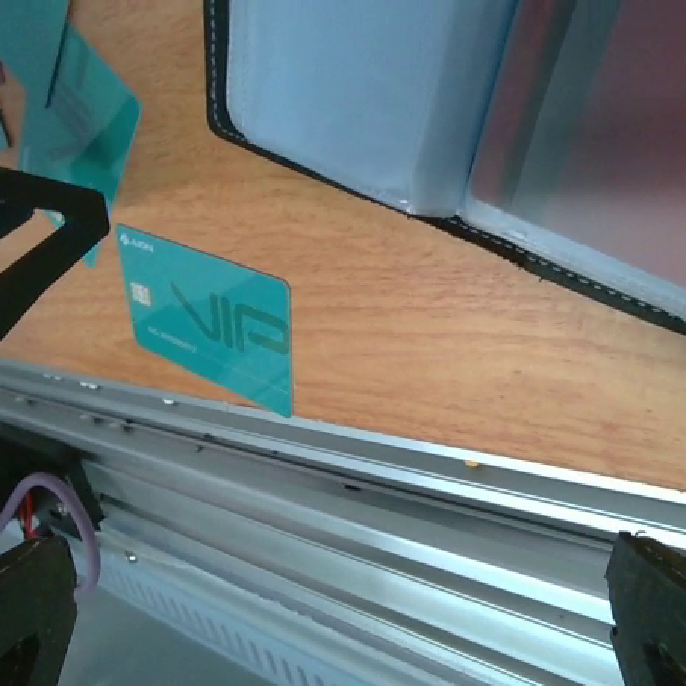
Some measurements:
Question: Suppose the teal credit card at (208, 314) moved straight down the image without any sideways drift. Would it end up in the left half of the frame?
Options: no | yes
Answer: yes

Question: From the camera's perspective, if the gripper moves sideways to knock the teal credit card at (208, 314) aside, is the gripper side farthest from the teal credit card at (208, 314) its right or left?
Options: left | right
Answer: right

